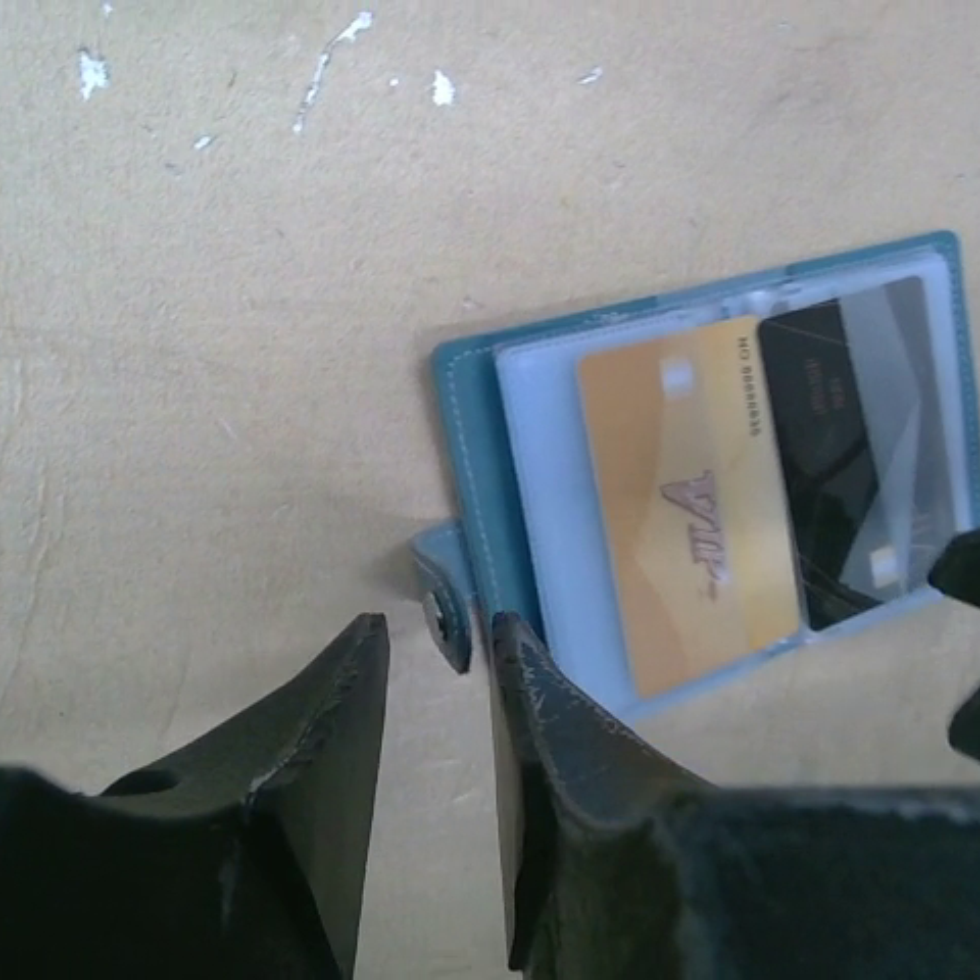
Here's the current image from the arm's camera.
<question>Lateral offset, tool tip to the dark plastic card at (850, 460)?</question>
<answer>right 0.106 metres</answer>
<question>In which direction and by how much should the end effector translate sideways to align with the gold plastic card at (687, 511)?</question>
<answer>right 0.058 metres</answer>
<question>How much approach distance remains between the fingertips and the gold plastic card at (687, 511)?</question>
<answer>about 0.046 metres</answer>
<question>How far must the end effector move forward until its tips are level with the dark plastic card at (850, 460)?</question>
<answer>about 0.065 metres</answer>
